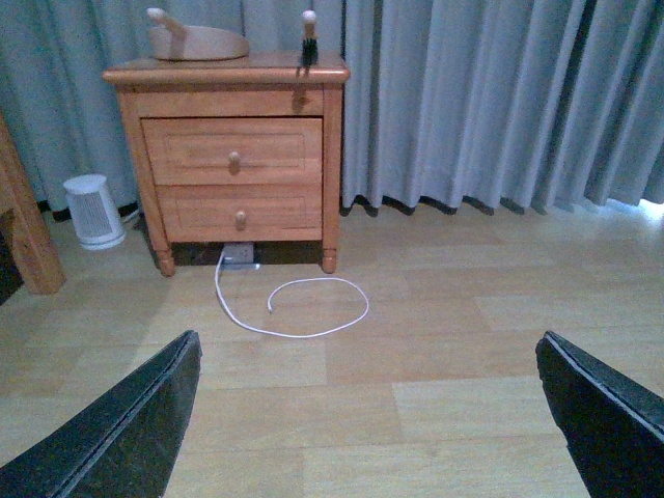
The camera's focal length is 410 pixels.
The depth of the spot at pixel (536, 190) is 1.322 m.
The distance separating the spot at pixel (327, 327) and the spot at pixel (536, 190) is roughly 0.864 m.
Between the spot at pixel (274, 392) and the spot at pixel (245, 173), the lens is nearest to the spot at pixel (274, 392).
